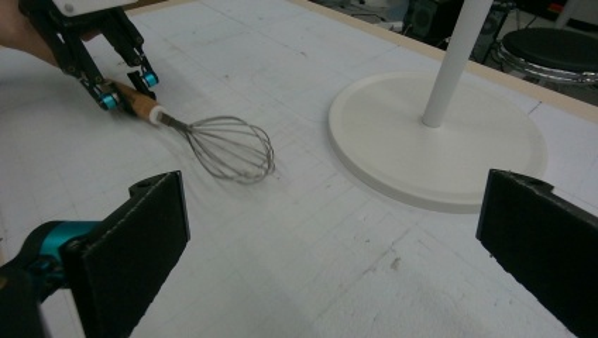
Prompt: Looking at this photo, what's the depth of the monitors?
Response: I can't find the monitors in this picture.

Prompt: Check: the whisk nearer than 10 centimetres to camera? Write 1 for yes and 0 for no.
Response: 0

Prompt: What is the Euclidean distance between point 428,268 and point 353,228?
Response: 5.7 centimetres

